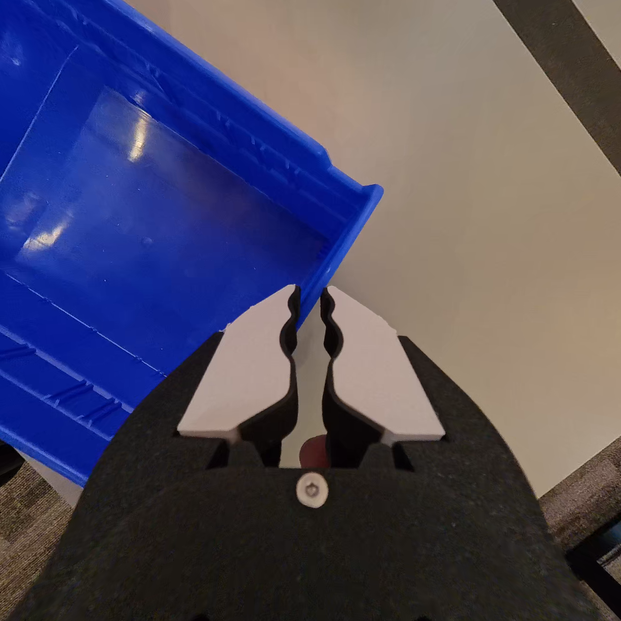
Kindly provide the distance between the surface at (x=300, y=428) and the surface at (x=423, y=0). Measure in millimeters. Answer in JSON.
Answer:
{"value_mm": 375}
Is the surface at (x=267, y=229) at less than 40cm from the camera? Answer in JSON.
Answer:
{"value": true}
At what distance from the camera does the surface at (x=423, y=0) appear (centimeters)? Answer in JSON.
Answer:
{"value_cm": 21.1}
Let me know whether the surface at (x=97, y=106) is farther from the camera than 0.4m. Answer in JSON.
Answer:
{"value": false}
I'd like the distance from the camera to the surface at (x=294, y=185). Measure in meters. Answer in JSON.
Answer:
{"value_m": 0.173}
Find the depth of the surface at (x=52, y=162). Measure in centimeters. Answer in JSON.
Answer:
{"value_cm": 21.2}
